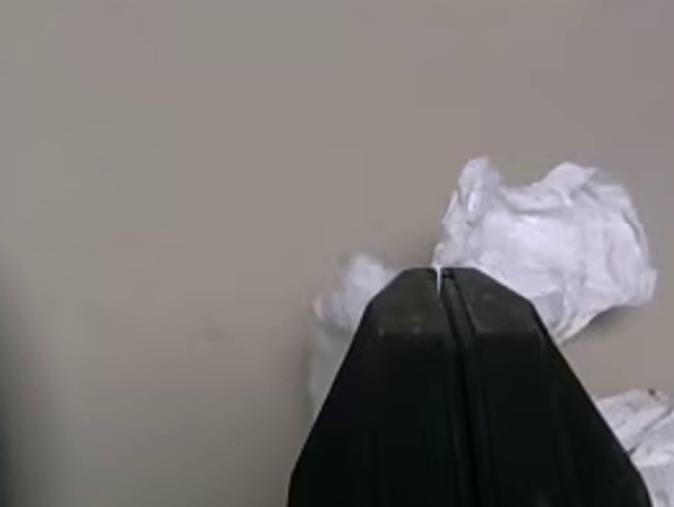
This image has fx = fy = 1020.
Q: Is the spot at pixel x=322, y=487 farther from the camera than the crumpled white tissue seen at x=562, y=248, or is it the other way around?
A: crumpled white tissue seen at x=562, y=248
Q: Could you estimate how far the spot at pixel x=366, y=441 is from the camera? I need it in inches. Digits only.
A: 3.5
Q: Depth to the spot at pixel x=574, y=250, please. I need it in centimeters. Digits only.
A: 14.3
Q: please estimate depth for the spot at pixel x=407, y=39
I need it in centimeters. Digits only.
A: 22.7
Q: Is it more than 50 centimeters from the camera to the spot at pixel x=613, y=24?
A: no
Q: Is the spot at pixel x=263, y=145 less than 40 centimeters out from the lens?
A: yes
